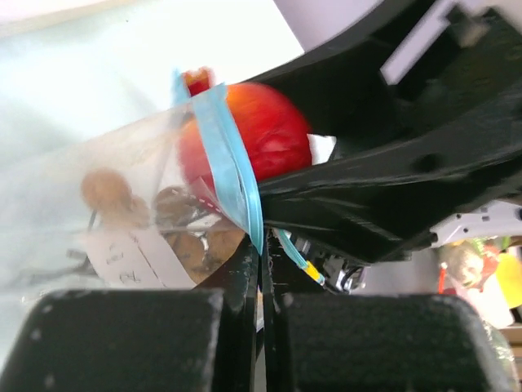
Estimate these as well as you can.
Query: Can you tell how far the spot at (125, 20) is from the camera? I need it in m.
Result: 0.336m
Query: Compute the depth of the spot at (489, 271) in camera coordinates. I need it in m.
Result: 0.795m
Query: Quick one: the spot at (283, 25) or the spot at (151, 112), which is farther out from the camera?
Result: the spot at (283, 25)
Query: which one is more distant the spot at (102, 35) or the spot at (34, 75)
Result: the spot at (102, 35)
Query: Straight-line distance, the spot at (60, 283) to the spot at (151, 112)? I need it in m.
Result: 0.182m
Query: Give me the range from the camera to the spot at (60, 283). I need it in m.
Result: 0.248m
